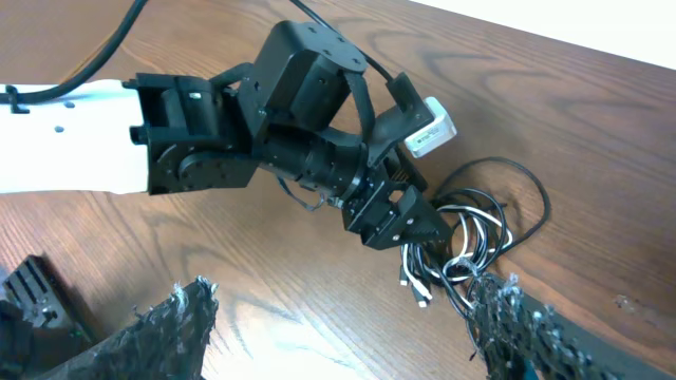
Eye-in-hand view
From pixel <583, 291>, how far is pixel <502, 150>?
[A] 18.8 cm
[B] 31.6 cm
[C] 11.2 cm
A
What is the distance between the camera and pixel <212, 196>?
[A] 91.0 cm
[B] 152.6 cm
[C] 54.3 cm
C
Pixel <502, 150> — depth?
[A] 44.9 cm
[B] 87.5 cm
A
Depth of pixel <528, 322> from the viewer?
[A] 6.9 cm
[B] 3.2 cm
A
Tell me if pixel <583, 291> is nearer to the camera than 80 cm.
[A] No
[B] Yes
B
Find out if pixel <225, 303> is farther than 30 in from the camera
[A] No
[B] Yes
A
